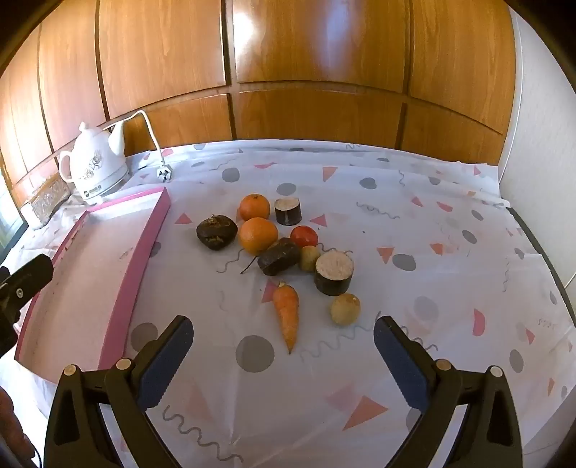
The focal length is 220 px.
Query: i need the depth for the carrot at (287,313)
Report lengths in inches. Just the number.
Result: 7
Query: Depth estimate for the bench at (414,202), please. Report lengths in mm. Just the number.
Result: 314
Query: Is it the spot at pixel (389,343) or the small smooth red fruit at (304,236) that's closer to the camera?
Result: spot at pixel (389,343)
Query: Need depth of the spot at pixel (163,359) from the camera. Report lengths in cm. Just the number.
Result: 7
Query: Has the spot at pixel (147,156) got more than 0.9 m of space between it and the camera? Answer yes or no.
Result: No.
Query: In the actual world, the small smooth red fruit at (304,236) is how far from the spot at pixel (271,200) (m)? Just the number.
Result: 0.11
